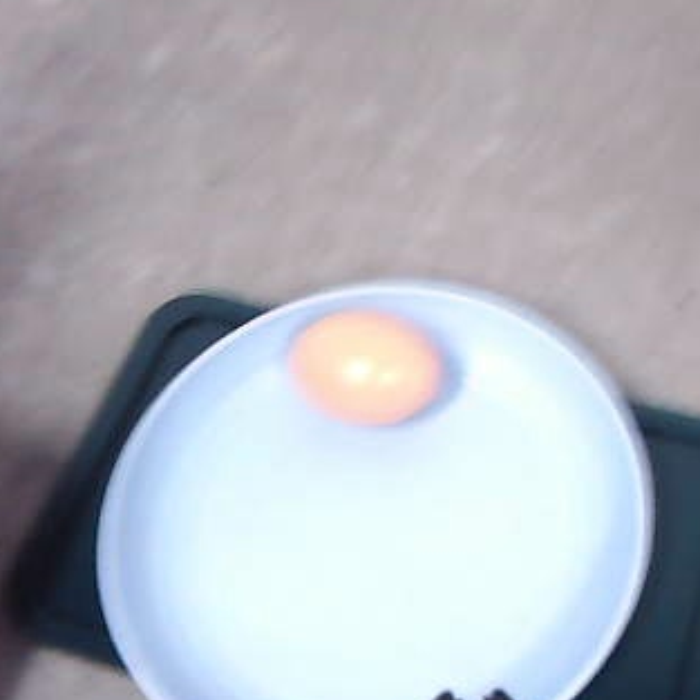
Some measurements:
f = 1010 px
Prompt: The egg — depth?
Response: 0.380 m.

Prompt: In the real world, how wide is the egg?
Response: 0.059 m.

